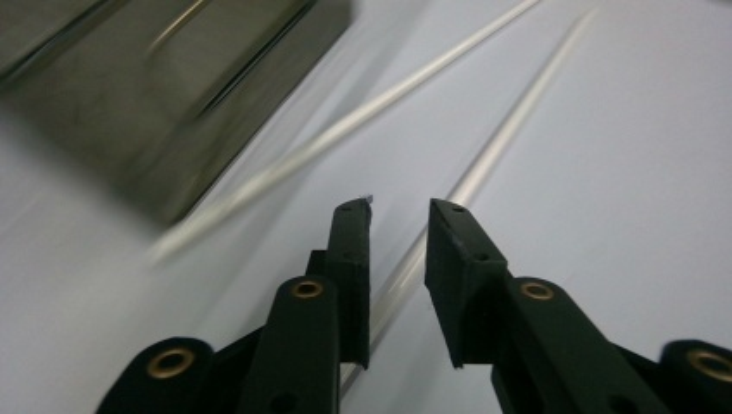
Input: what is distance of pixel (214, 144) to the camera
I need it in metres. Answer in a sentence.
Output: Relative to the camera, pixel (214, 144) sits at a depth of 0.146 metres.
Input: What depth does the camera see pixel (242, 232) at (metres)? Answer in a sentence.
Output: Pixel (242, 232) has a depth from the camera of 0.148 metres.
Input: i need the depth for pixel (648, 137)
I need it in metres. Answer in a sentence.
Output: The depth at pixel (648, 137) is 0.164 metres.
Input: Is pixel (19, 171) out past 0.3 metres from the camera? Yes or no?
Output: no
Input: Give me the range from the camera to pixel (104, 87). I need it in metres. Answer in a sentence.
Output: From where the picture was taken, pixel (104, 87) is about 0.097 metres away.
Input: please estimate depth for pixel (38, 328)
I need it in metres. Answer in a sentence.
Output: The distance between the lens and pixel (38, 328) is 0.133 metres.
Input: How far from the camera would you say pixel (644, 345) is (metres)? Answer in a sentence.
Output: In camera coordinates, pixel (644, 345) has a depth of 0.128 metres.
